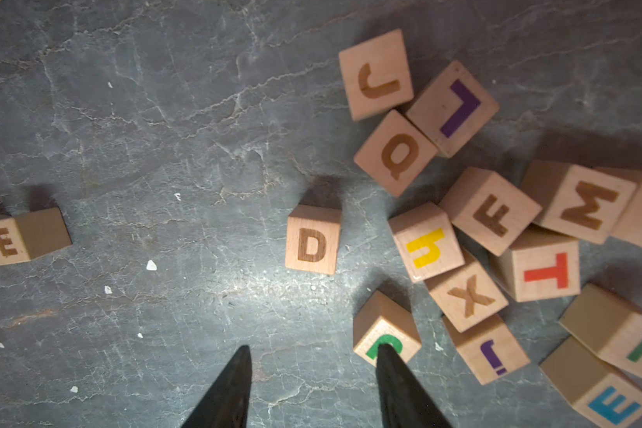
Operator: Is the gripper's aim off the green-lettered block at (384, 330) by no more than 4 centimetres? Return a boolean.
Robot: false
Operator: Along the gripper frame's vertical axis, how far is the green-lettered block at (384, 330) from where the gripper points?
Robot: Down: 37 millimetres.
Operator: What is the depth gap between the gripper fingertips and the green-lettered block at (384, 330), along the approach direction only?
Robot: Approx. 46 millimetres.
